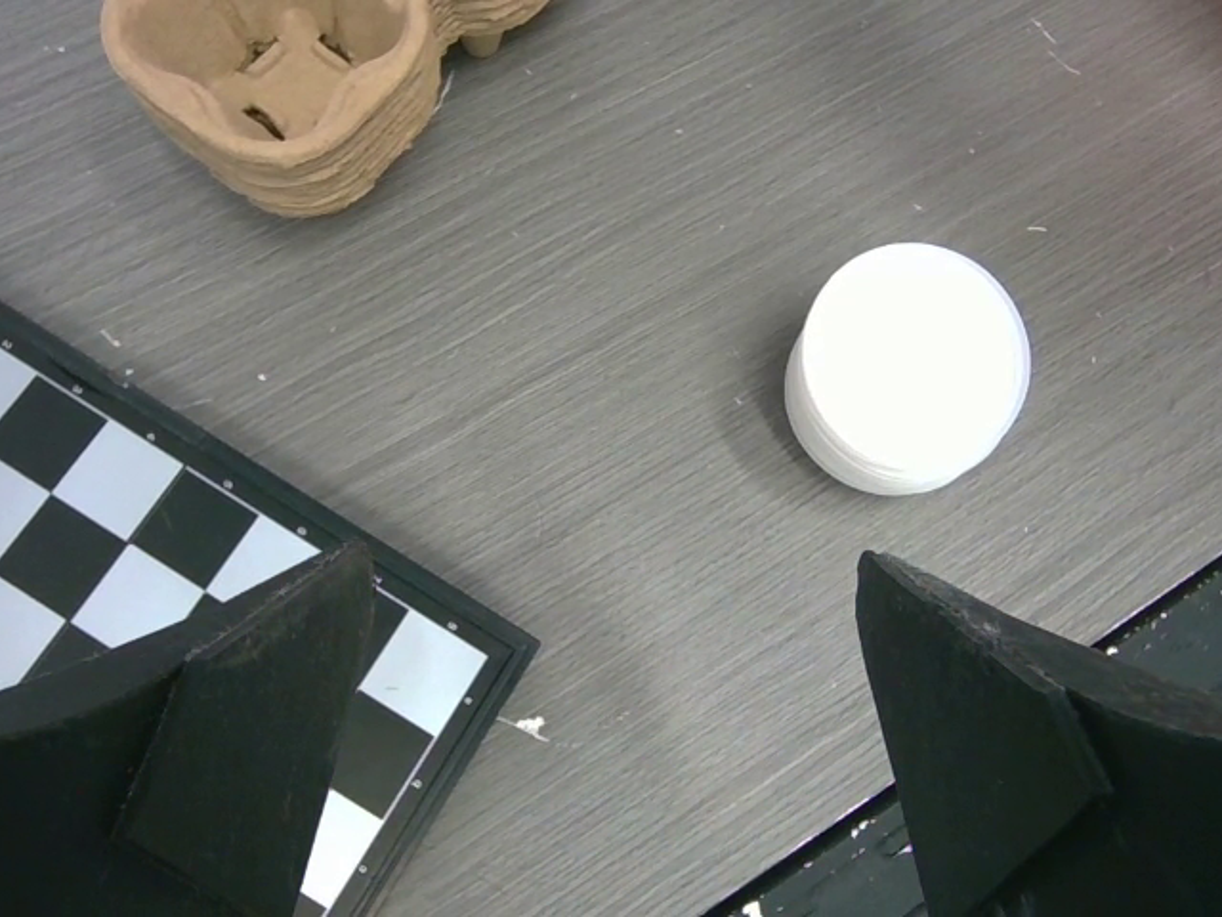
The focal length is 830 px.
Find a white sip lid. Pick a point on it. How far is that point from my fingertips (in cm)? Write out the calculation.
Where the fingertips would meet: pixel (612, 562), depth ≈ 14.9 cm
White sip lid: pixel (909, 362), depth ≈ 32.3 cm
Ahead = object depth - fingertip depth = 32.3 - 14.9 = 17.4 cm
Right of the fingertips ≈ 11.4 cm
Down from the fingertips ≈ -5.8 cm
Straight-line distance = √(ahead² + right² + down²) = √(17.4² + 11.4² + (-5.8)²) = 21.6 cm
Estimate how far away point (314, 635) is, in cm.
12.1
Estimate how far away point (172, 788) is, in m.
0.084
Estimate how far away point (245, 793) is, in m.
0.099
